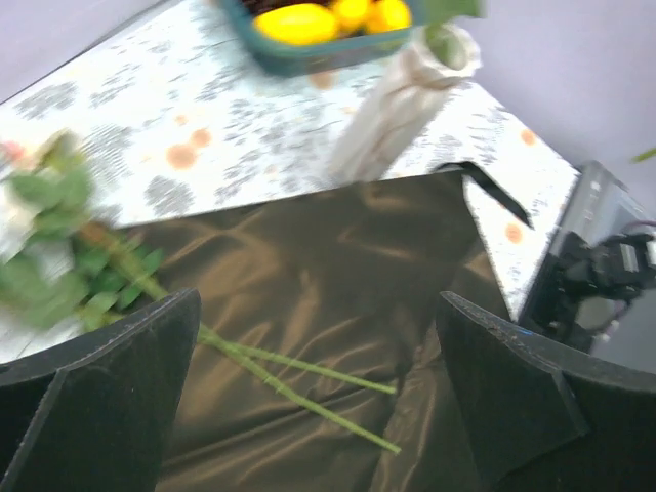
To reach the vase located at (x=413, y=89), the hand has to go right.
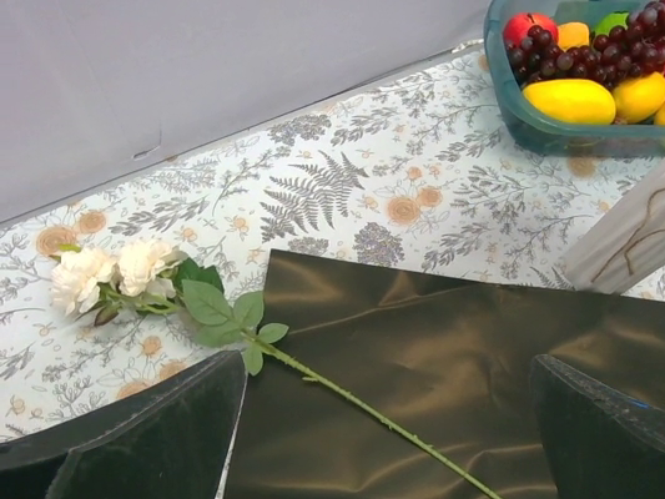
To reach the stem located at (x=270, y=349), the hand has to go left.
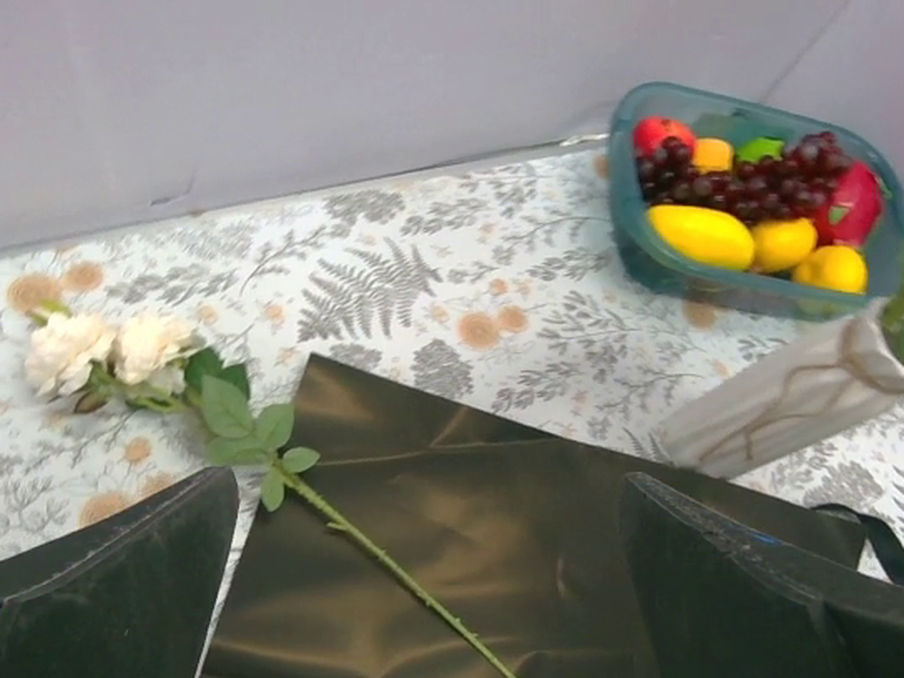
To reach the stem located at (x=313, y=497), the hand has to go left.
